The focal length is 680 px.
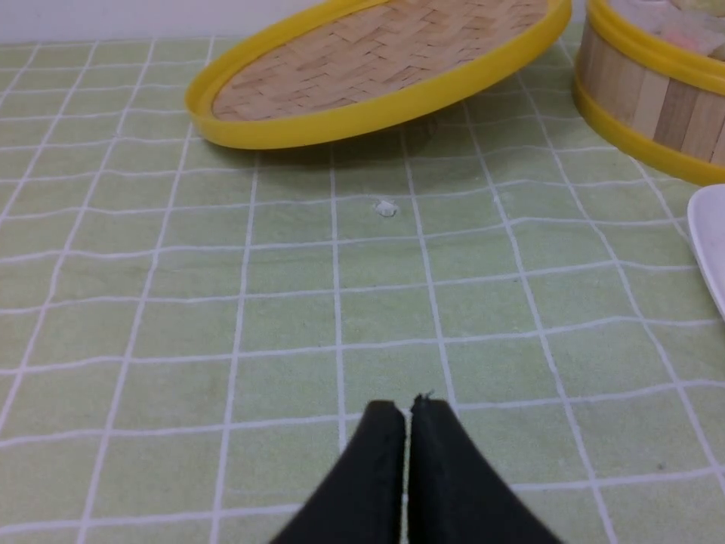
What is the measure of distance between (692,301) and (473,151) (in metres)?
0.169

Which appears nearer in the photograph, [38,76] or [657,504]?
[657,504]

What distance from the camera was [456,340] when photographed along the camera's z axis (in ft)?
1.033

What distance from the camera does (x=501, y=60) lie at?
0.359 metres

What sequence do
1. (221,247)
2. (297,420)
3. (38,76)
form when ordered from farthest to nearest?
(38,76) → (221,247) → (297,420)

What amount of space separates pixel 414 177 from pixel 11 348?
23.5 centimetres

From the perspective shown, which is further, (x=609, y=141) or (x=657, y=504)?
(x=609, y=141)

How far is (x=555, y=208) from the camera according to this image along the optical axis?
1.267 ft

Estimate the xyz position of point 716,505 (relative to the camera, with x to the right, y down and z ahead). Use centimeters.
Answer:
(13.1, 8.6, 24.7)

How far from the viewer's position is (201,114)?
0.436m

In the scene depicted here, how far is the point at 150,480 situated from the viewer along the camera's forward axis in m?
0.267

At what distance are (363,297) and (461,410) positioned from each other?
82 mm

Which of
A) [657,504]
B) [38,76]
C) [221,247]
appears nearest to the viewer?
[657,504]

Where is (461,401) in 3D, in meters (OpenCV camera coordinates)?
(0.042, 0.055, 0.288)

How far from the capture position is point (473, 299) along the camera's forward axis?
33.4 centimetres

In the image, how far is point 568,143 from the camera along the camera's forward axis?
441 mm

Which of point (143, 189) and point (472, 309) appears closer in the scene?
point (472, 309)

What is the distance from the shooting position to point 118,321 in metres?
0.333

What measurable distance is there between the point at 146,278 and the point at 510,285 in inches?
7.31

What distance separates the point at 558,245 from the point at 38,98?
386mm

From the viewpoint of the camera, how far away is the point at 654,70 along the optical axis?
0.390 m

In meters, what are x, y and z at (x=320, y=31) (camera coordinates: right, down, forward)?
(-0.033, -0.192, 0.549)

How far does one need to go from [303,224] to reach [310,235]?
0.035 feet
